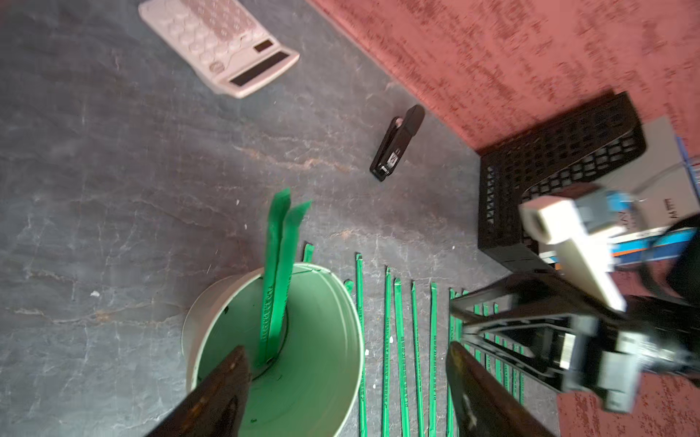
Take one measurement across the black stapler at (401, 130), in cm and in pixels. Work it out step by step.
True span ≈ 14.6 cm
Edges: (374, 175), (417, 104)
Apparent span = √((417 − 374)² + (175 − 104)²) = 83 px
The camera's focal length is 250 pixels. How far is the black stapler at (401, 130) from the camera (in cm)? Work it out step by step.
Depth = focal length × true span ÷ apparent span = 250 × 14.6 ÷ 83 = 44.0 cm
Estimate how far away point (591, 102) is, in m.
0.512
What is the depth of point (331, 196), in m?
0.373
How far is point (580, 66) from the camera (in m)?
0.458
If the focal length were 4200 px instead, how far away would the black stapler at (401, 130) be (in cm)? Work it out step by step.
Depth = focal length × true span ÷ apparent span = 4200 × 14.6 ÷ 83 = 738.8 cm
